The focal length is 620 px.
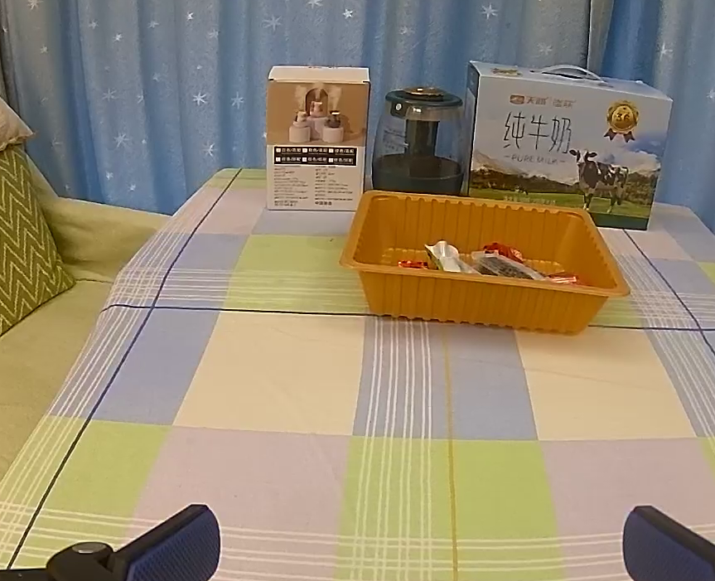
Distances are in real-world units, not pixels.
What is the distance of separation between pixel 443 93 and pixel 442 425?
0.483 metres

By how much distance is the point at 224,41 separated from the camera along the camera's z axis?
3.777 feet

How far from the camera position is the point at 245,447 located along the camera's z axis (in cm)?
45.6

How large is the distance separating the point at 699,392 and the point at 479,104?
1.490 ft

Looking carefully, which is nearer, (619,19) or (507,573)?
(507,573)

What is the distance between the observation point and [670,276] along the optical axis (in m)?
0.711

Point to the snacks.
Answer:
(489, 263)

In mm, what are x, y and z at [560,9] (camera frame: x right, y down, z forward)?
(299, -442, 850)

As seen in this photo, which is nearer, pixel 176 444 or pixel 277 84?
pixel 176 444

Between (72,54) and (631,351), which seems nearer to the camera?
(631,351)

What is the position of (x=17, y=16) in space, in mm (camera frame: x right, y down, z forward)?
(-847, -693, 1253)

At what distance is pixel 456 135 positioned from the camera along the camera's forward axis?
82.4cm

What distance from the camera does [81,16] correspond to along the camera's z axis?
1214mm

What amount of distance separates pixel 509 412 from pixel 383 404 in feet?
0.346

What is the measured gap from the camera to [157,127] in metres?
1.333

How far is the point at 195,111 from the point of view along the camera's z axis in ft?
4.054

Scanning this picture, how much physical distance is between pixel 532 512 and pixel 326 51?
3.074 feet

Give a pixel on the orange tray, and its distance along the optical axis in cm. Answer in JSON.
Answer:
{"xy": [480, 313], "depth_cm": 58.7}

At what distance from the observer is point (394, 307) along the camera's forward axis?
59.4 cm
